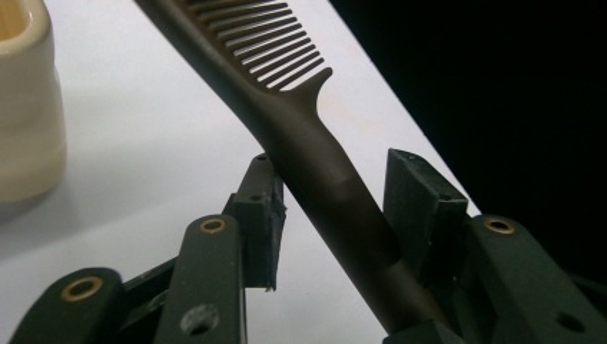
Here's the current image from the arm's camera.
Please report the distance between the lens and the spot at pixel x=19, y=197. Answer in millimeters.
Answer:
154 mm
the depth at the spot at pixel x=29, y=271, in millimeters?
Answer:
153 mm
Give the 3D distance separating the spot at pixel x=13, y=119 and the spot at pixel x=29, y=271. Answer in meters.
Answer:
0.087 m
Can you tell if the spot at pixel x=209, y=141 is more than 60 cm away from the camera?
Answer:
no
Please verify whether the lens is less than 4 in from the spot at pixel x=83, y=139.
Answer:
no
